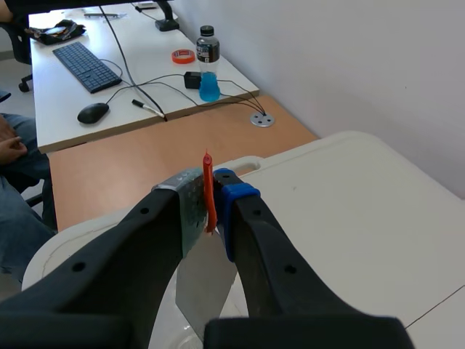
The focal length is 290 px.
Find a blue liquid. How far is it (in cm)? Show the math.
Pixel: (208, 91)
Edges: (209, 72), (209, 101)
Size in pixels = 101 − 72 = 29 px
Physical size ≈ 8.9 cm
Distance = focal length × physical size / size in pixels = 290 × 8.9 / 29 = 89.0 cm
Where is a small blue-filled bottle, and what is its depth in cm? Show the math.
Pixel: (207, 43)
Edges: (208, 25), (208, 101)
Size in pixels = 101 − 25 = 76 px
Physical size ≈ 22.3 cm
Distance = focal length × physical size / size in pixels = 290 × 22.3 / 76 = 85.1 cm
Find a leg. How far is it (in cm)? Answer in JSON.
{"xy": [23, 230], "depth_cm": 90.4}
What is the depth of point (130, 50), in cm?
115.5
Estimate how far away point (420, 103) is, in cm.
54.3
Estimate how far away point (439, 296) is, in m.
0.307
